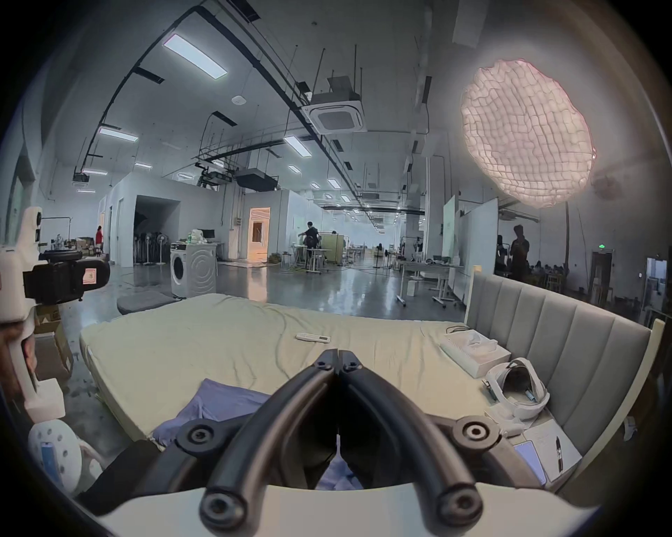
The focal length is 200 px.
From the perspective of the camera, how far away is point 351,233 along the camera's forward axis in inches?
288.61

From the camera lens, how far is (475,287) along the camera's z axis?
103.2cm

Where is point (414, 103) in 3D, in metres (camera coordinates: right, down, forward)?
(2.202, -4.623, 4.027)

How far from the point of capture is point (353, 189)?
748.3cm

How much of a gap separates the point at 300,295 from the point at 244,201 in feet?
19.717

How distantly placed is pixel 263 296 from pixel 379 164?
6.722 m

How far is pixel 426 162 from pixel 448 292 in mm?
4289

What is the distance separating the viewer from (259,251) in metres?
7.675

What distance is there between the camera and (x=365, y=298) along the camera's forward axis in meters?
3.652

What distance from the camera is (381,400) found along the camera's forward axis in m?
0.064

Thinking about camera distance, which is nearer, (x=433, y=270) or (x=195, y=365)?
(x=195, y=365)

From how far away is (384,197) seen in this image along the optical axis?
727.9cm

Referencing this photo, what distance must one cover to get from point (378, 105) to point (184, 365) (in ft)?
21.802

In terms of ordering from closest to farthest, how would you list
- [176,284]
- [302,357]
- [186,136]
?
[302,357]
[176,284]
[186,136]

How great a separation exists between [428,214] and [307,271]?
4126 mm

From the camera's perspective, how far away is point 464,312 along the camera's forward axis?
2853 mm

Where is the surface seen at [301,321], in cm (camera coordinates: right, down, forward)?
(-19.5, 30.1, 110.8)

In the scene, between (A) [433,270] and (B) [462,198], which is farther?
(B) [462,198]

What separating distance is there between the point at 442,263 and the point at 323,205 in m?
5.529

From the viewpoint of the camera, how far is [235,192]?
704.2cm

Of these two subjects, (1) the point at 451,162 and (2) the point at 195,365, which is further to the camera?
(1) the point at 451,162

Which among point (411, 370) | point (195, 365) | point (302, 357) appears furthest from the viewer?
point (302, 357)

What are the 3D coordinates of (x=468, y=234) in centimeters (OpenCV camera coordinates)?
(258.1, -67.1, 331.0)
